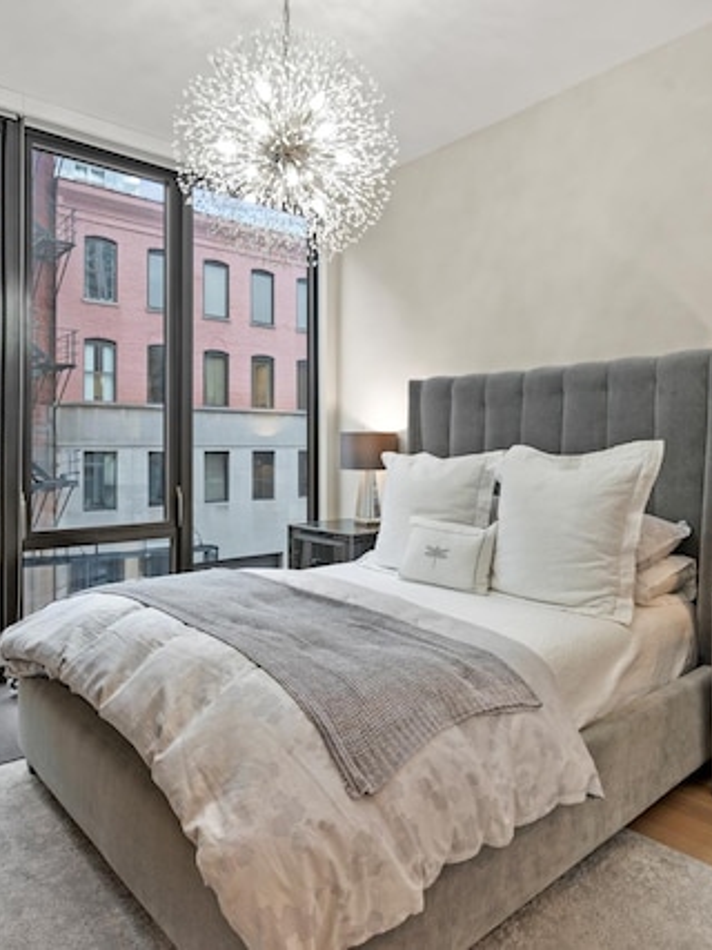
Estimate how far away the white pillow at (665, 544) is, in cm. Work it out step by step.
Endpoints: (645, 513), (645, 568)
Real size ≈ 21.1 cm
Apparent size = 568 - 513 = 55 px
Focal length ≈ 680 px
Distance from the camera = focal length · real size / apparent size = 680 · 21.1 / 55 = 260.9 cm
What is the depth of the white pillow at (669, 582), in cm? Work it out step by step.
Endpoints: (636, 579), (696, 579)
Real size ≈ 22.8 cm
Apparent size = 696 - 636 = 60 px
Distance from the camera = focal length · real size / apparent size = 680 · 22.8 / 60 = 258.4 cm
